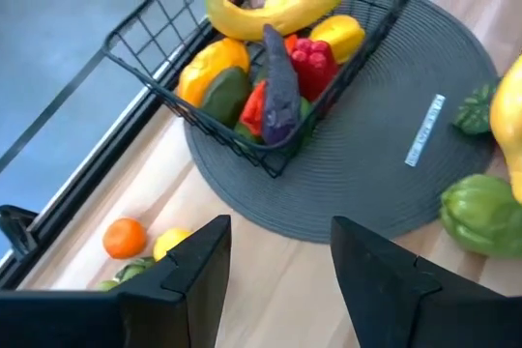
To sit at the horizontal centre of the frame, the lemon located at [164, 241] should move right.
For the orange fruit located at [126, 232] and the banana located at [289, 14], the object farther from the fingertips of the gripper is the banana.
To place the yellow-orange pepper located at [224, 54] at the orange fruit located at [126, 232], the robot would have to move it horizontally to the left in the image.
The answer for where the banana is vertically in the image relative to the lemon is up.
